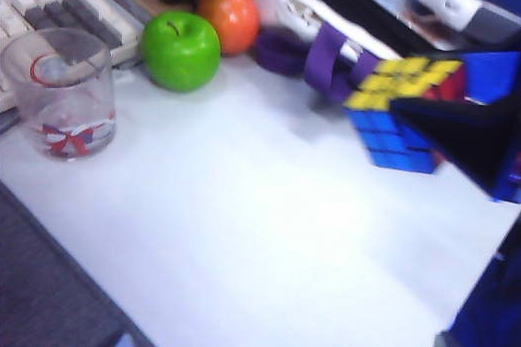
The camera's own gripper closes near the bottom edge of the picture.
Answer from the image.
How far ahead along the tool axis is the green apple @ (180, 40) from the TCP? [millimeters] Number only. 388
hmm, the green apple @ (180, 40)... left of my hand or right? left
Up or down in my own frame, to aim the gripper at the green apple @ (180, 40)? down
